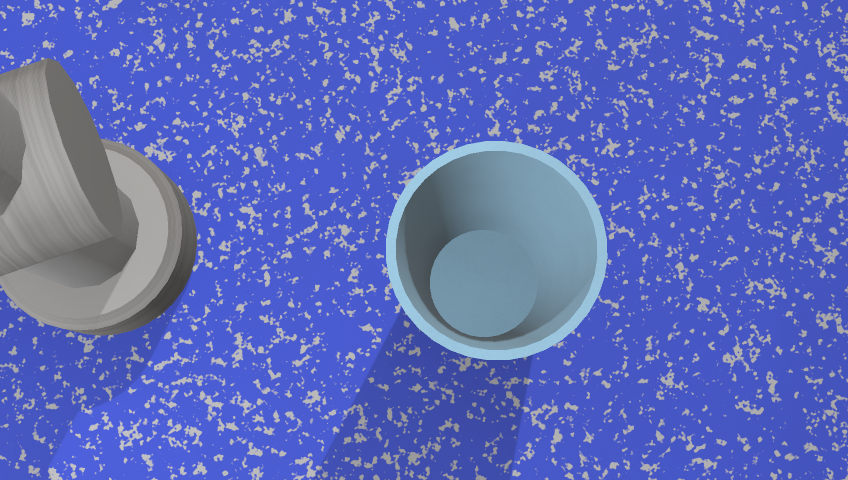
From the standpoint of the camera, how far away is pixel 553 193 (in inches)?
14.83

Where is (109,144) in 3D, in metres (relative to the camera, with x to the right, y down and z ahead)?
(-0.112, -0.034, 0.424)

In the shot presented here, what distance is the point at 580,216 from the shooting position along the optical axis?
0.367 metres

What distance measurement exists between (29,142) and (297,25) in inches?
6.98

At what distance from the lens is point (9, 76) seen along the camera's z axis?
31.9cm

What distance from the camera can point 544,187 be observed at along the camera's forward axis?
0.378 meters

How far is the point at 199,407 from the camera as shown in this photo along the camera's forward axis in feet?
1.454

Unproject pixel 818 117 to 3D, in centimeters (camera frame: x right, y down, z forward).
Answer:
(15.1, -4.7, 45.7)

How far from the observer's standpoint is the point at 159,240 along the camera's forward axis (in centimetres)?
41.7

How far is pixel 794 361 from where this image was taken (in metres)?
0.444

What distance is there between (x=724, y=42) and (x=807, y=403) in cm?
14.1

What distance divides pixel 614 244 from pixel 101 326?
189 millimetres

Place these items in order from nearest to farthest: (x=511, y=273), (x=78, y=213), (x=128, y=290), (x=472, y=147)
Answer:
(x=78, y=213), (x=472, y=147), (x=128, y=290), (x=511, y=273)

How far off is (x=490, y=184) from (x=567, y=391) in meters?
0.095

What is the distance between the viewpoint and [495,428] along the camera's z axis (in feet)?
1.447

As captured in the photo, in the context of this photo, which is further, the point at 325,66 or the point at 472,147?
the point at 325,66

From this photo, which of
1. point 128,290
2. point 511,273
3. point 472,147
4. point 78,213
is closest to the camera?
point 78,213

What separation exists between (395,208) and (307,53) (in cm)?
12.8

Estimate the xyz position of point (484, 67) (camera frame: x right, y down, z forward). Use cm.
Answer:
(2.3, -6.7, 46.1)

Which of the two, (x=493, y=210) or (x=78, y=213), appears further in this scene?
(x=493, y=210)

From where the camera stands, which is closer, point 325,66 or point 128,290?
point 128,290

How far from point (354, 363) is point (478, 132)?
0.100m

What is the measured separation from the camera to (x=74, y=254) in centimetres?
36.6
